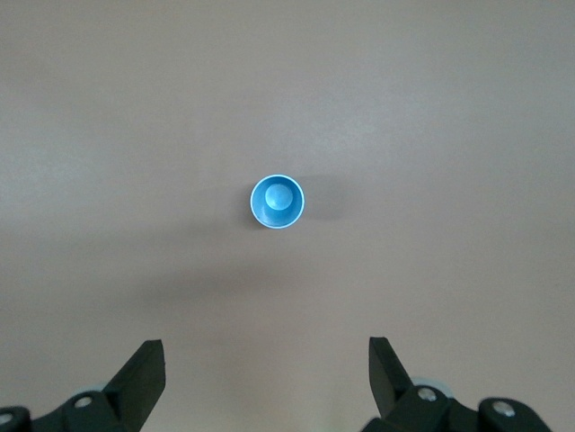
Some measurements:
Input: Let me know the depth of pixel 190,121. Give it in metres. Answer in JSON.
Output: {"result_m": 0.590}
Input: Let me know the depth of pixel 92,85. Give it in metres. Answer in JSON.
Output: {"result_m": 0.583}
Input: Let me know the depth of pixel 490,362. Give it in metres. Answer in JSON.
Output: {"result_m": 0.644}
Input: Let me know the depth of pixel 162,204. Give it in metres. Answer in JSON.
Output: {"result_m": 0.610}
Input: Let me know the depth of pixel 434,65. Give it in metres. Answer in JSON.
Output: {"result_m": 0.573}
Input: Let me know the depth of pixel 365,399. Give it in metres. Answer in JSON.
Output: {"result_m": 0.658}
